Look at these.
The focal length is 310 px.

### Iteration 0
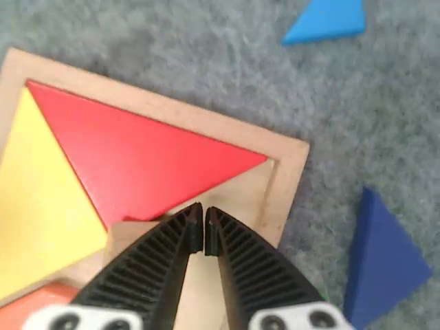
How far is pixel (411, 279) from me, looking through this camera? 5.4 in.
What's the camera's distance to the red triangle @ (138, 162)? 5.1 in.
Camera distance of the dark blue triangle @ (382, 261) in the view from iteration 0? 5.3 in.

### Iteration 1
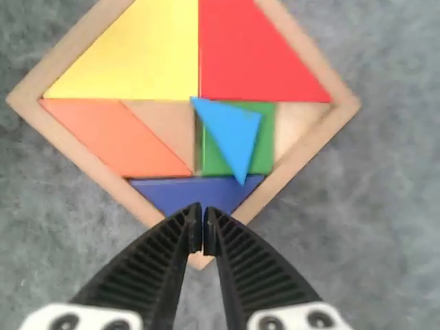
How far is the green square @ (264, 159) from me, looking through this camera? 6.5 in.
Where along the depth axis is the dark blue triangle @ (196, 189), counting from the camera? 6.4 in.
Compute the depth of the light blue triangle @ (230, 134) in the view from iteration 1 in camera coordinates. 6.2 in.
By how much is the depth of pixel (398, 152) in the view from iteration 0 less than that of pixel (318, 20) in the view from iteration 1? 1.0 in.
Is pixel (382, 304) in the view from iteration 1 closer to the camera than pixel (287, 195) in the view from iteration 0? No.
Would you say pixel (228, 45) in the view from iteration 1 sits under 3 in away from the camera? No.
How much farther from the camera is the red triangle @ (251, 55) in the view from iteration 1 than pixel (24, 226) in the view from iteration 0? 1.1 in.
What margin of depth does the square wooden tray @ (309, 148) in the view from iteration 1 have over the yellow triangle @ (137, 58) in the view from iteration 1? 0.9 in.
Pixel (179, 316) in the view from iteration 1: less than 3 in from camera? No.
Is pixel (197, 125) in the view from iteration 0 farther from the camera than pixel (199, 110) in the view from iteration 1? No.
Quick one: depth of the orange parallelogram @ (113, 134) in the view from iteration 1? 5.9 in.
